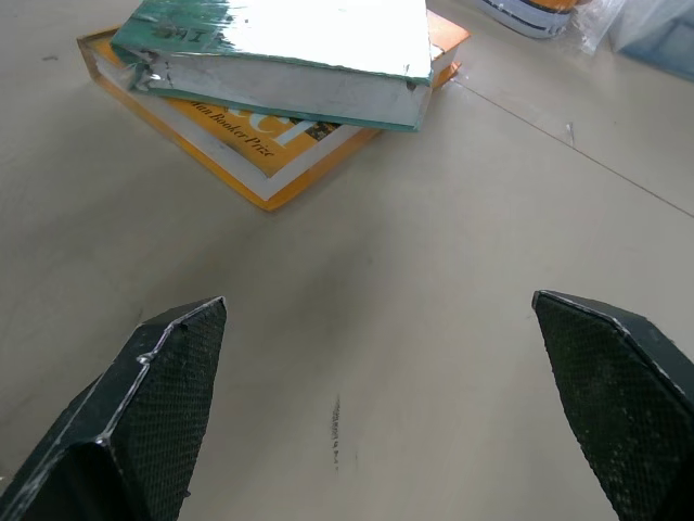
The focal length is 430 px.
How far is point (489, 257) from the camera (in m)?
0.226
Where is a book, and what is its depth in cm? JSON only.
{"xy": [348, 62], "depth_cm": 21.2}
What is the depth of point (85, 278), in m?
0.178
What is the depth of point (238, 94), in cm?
22.4
